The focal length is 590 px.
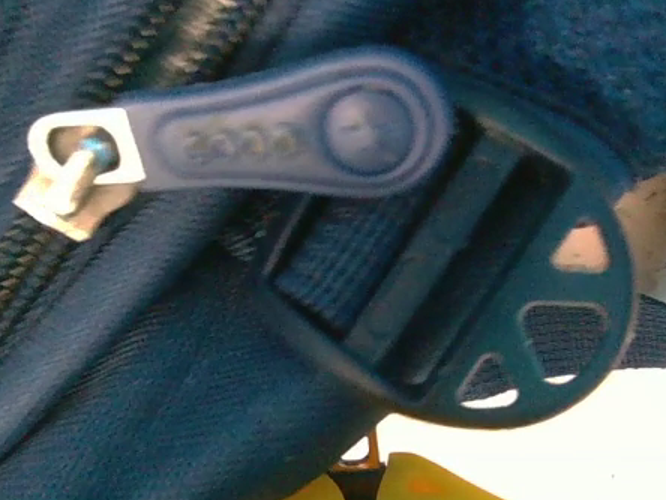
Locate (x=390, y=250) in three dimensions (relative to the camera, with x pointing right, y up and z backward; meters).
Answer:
(0.006, 0.000, -0.061)

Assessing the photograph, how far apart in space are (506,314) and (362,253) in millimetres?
17

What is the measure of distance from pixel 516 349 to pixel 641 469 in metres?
0.094

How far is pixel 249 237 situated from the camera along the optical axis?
2.59 inches

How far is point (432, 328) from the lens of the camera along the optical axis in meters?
0.062

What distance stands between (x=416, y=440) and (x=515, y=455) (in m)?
0.023

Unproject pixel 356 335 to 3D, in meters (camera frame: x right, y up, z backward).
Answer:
(0.003, -0.009, -0.062)

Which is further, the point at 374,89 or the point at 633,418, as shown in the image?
the point at 633,418

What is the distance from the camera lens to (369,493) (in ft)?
0.249

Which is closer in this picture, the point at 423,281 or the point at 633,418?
the point at 423,281

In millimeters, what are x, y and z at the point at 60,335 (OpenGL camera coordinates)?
(-30, -9, -65)

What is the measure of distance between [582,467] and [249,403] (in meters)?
0.100

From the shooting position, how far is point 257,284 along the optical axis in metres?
0.064

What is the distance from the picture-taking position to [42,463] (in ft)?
0.220

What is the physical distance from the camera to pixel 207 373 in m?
0.066

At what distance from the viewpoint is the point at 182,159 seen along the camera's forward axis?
0.187ft

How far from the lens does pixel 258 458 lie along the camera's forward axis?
66 millimetres

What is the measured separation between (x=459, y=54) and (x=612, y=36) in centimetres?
1.5

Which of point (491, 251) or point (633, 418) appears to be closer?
point (491, 251)

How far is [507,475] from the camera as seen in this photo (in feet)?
0.440
